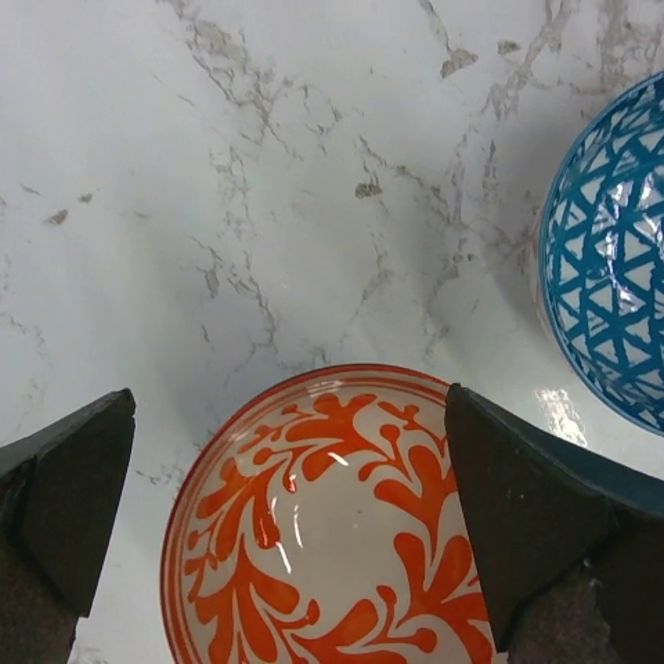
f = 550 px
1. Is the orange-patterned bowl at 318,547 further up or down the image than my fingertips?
Down.
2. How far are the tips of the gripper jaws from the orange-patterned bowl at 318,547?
0.067 m.
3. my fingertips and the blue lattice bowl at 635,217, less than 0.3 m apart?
Yes.
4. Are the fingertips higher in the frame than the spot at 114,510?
Yes.
